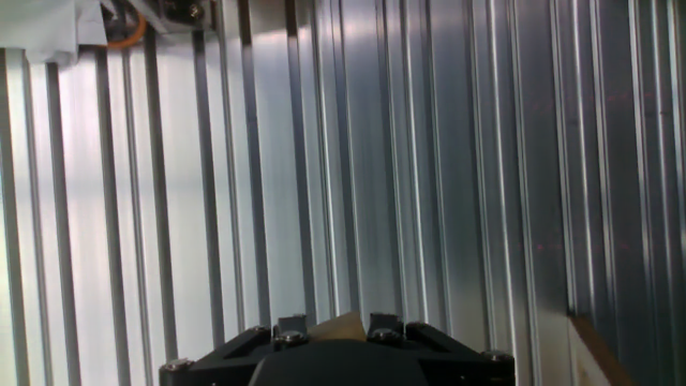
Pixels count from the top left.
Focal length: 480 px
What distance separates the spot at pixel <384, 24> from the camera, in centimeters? 43.2 centimeters.
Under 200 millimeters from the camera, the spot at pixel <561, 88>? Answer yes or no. No.
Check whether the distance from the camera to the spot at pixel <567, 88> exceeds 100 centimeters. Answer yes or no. No.
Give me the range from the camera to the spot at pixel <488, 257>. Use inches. 17.1 inches or so.
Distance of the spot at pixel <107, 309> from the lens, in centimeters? It's roughly 40.1 centimeters from the lens.
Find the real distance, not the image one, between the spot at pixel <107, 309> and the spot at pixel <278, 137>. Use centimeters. approx 19.9 centimeters
